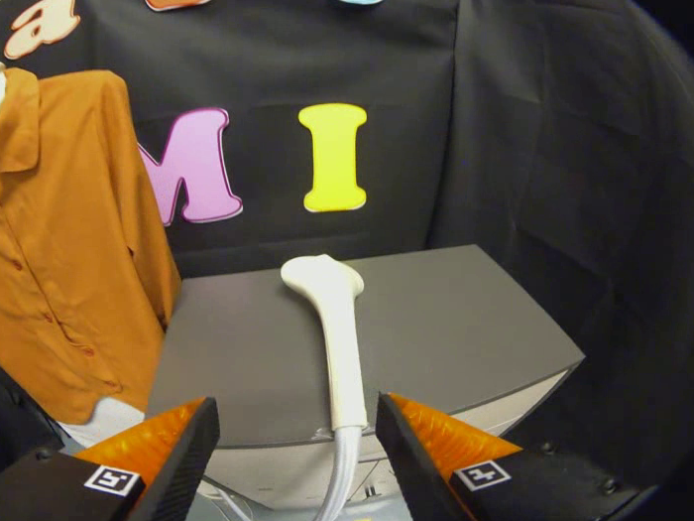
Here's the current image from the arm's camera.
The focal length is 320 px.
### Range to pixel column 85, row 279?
about 30.9 centimeters

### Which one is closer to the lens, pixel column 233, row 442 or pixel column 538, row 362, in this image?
pixel column 233, row 442

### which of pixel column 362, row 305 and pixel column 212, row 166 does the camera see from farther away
pixel column 212, row 166

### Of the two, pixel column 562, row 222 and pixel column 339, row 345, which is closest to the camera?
pixel column 339, row 345

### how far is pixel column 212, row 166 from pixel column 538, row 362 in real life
about 78.3 centimeters

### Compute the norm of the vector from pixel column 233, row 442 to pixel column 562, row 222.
about 85.3 centimeters

